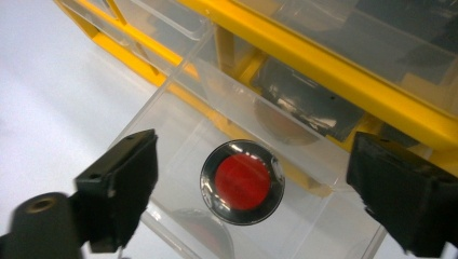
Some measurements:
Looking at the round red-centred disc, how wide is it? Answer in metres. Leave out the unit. 0.039
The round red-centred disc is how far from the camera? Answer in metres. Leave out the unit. 0.171
